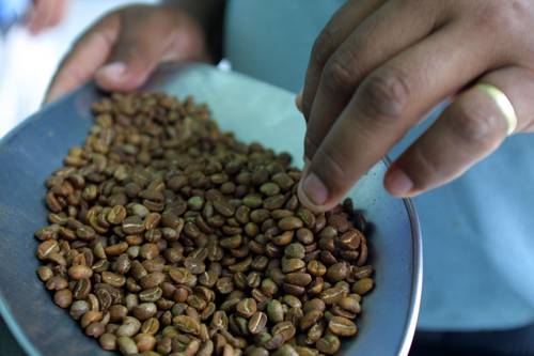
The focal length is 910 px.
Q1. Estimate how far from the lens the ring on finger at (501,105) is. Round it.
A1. ~0.31 m.

